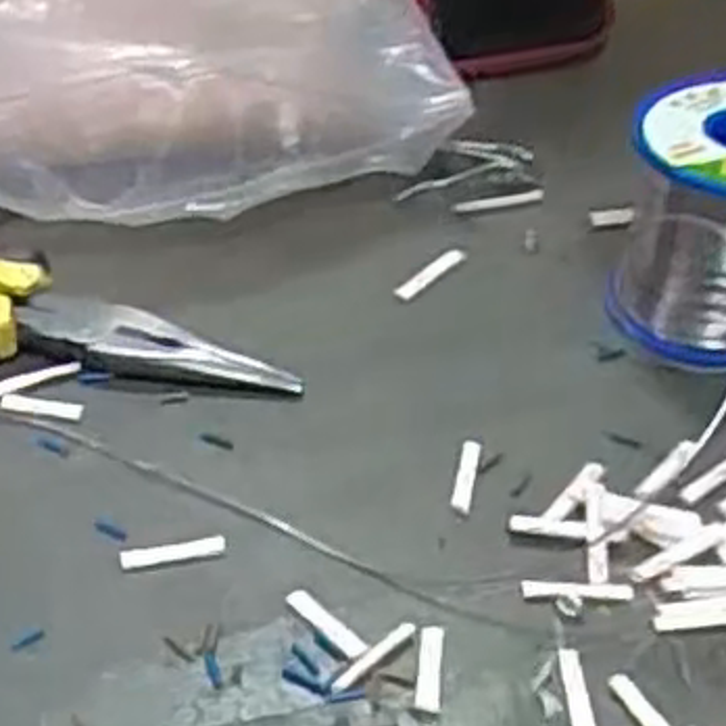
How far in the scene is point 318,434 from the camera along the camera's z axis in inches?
15.70

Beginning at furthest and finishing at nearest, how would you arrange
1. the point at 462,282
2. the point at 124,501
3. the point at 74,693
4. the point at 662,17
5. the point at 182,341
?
the point at 662,17, the point at 462,282, the point at 182,341, the point at 124,501, the point at 74,693

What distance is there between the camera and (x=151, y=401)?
0.41 metres

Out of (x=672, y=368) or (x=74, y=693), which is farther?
(x=672, y=368)

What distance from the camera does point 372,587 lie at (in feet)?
1.14

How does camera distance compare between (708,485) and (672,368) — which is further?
(672,368)

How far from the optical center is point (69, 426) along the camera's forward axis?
1.297ft

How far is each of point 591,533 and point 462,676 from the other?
0.201 ft

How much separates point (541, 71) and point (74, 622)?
34.6cm

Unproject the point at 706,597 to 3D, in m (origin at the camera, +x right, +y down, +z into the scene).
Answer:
(0.090, 0.062, 0.345)

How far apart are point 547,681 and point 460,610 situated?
0.03m

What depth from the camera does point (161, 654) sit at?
328 millimetres

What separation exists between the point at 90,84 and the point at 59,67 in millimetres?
14

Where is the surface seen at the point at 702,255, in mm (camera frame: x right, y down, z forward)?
(103, -32, 417)

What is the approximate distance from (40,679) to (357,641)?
0.268 ft

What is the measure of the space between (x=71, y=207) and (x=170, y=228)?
0.115 feet

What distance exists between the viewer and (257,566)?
1.158 feet

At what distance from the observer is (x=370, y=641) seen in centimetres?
33.2

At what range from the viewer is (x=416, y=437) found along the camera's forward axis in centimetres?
40.0

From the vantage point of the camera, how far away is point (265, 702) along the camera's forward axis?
31.6 cm

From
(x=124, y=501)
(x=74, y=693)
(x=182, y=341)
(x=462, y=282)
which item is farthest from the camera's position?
(x=462, y=282)

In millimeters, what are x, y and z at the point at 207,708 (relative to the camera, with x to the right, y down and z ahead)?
(-38, 85, 314)

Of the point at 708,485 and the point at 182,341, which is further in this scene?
the point at 182,341
